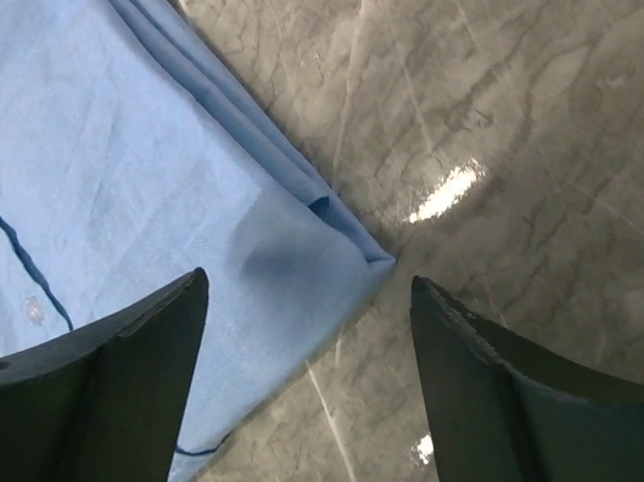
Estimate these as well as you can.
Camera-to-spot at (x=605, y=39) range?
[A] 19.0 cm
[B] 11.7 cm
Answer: [B] 11.7 cm
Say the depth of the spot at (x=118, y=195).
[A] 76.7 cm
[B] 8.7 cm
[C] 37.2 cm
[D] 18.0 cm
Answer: [D] 18.0 cm
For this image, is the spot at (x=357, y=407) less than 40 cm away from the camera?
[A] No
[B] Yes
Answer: [B] Yes
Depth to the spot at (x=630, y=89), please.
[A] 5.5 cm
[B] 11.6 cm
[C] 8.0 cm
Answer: [B] 11.6 cm
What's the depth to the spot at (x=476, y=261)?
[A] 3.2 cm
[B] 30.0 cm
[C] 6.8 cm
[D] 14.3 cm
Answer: [D] 14.3 cm
